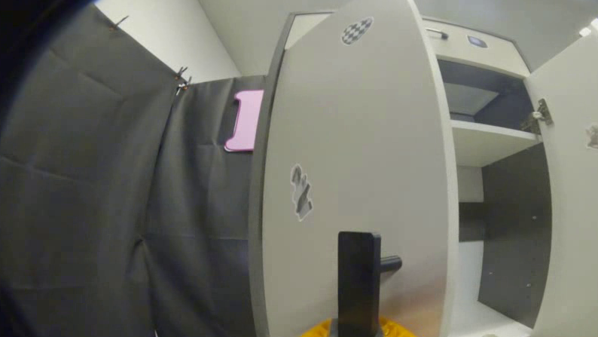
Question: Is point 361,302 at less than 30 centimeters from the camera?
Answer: Yes

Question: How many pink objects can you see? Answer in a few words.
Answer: Just one

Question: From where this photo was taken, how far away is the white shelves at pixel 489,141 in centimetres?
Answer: ~35.8 centimeters

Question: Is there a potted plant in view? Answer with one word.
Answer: No

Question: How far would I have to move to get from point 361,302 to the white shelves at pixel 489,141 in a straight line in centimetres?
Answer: ~44.1 centimeters

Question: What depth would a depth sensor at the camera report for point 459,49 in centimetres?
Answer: ~35.0 centimeters

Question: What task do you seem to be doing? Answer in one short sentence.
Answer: I seem to be opening or closing a cabinet door.

